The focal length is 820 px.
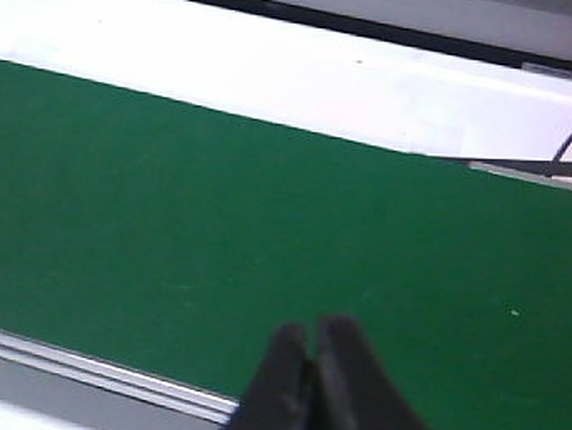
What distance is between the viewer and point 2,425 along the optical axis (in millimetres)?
391

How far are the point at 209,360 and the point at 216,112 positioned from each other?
137mm

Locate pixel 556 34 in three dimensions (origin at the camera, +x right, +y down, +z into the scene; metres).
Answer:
(0.175, -0.117, 0.523)

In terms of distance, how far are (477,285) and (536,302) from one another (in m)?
0.03

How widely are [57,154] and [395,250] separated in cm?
16.8

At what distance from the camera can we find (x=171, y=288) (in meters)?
0.35

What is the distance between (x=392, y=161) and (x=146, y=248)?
0.405 feet

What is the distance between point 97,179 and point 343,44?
0.23 metres

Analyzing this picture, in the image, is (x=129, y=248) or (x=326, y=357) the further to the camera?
(x=129, y=248)

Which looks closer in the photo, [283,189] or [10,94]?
[283,189]

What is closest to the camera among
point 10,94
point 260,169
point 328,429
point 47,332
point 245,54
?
point 328,429

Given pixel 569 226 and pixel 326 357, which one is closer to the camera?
pixel 326 357

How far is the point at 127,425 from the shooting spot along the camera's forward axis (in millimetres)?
390

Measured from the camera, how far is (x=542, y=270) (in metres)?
0.36

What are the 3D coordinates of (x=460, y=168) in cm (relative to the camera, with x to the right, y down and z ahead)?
(8.4, -2.2, 39.2)

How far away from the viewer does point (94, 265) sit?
0.36 metres

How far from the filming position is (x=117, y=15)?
0.58 metres

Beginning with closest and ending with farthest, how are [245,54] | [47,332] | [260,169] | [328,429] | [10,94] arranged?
[328,429], [47,332], [260,169], [10,94], [245,54]

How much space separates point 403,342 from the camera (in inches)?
13.26

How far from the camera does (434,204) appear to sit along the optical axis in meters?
0.38

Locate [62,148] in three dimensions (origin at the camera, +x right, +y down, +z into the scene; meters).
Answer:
(-0.108, -0.033, 0.403)

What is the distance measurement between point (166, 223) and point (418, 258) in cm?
11.4

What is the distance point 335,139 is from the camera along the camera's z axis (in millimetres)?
405
